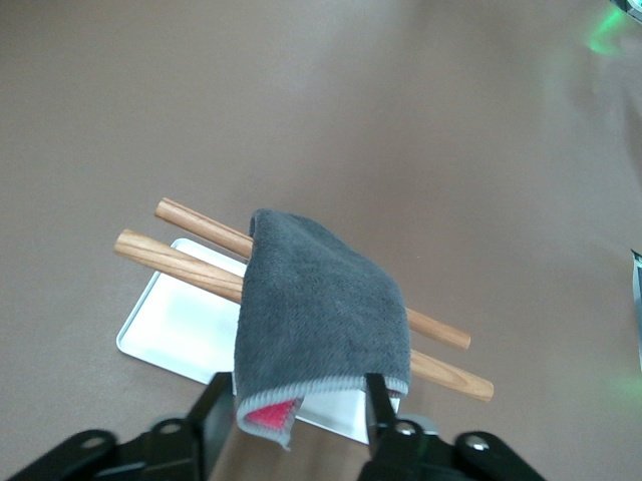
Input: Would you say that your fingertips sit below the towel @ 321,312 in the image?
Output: Yes.
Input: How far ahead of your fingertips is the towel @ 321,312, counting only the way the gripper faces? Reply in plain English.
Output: 0.035 meters in the pointing direction.
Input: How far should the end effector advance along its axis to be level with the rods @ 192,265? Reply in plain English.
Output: 0.052 meters from the fingertips.
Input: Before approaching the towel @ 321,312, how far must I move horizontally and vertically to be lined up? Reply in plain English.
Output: The move is 0.009 meters to the right and 0.025 meters up.
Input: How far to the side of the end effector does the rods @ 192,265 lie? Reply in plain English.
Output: That's 0.062 meters to the left.
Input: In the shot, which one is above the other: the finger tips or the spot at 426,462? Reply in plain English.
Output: The finger tips appear above the spot at 426,462 in the shot.
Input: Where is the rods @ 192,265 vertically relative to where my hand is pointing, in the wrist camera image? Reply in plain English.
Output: Just 0.047 meters up.
